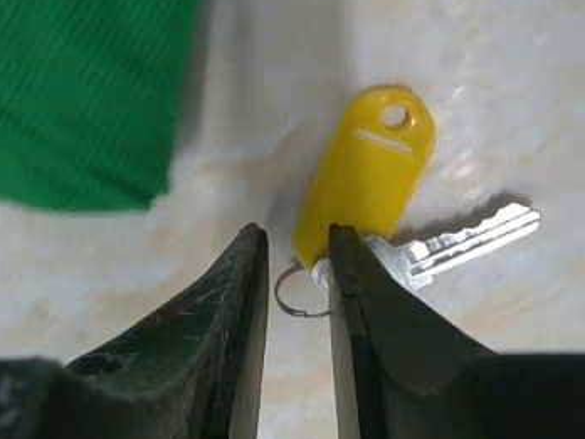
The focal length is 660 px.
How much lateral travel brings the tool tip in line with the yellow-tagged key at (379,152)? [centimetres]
Right: 1.7 cm
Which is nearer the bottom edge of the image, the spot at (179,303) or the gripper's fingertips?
The spot at (179,303)
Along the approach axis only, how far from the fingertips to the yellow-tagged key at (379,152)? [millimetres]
11 mm
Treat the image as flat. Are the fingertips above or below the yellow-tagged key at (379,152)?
Below
